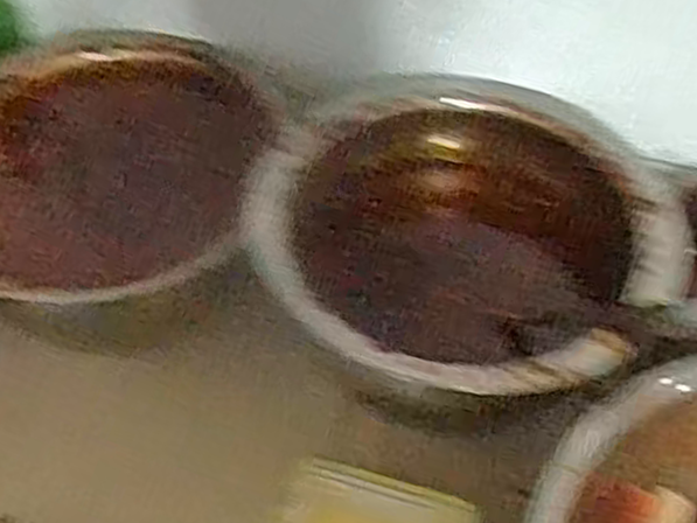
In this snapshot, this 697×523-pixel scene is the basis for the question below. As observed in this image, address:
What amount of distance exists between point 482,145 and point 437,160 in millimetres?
37

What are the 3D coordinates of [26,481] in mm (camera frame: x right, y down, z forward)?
(-248, 170, 675)

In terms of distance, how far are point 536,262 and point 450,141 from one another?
4.55 inches

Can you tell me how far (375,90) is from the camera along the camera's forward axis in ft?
2.32

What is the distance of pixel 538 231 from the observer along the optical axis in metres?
0.70

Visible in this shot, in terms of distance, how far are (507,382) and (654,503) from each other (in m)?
0.14

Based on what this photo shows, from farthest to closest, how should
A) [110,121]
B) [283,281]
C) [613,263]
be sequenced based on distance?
[110,121], [613,263], [283,281]

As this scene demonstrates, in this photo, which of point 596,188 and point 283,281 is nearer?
point 283,281

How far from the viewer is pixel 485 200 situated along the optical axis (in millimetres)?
708

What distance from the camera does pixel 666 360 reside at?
1.845ft

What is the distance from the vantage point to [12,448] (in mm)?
678

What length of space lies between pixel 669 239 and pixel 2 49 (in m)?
0.55

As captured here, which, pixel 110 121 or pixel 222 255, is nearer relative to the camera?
pixel 222 255

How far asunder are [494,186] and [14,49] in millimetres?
413

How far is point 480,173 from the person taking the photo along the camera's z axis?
0.71 metres

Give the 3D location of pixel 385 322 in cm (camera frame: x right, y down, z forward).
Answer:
(3.0, 4.9, 71.8)

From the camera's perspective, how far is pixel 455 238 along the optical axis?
712mm

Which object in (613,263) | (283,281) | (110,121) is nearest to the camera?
(283,281)

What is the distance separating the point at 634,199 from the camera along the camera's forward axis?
66.6 centimetres

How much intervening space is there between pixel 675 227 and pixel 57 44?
0.51m

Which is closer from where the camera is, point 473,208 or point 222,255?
point 222,255

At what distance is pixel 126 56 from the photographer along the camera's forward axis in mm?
757

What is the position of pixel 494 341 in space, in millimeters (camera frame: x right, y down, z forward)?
(113, 62, 701)
